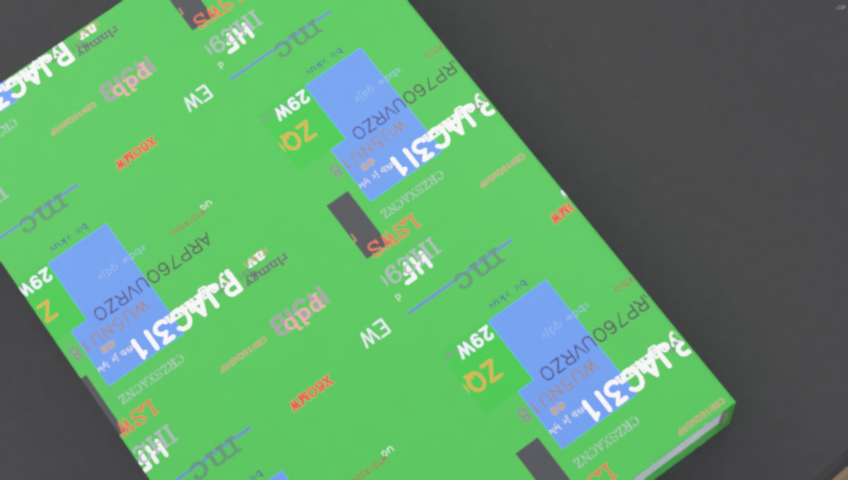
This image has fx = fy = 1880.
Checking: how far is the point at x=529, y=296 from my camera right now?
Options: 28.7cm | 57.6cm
57.6cm
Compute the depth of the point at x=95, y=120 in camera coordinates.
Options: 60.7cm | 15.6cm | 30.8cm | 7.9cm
60.7cm
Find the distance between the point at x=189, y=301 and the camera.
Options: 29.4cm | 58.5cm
58.5cm
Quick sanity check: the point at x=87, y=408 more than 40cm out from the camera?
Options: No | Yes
Yes
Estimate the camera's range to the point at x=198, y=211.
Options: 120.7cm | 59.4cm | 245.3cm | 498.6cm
59.4cm
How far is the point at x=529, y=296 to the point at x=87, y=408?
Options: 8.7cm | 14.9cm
14.9cm
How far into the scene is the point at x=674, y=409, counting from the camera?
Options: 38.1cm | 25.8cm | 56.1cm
56.1cm
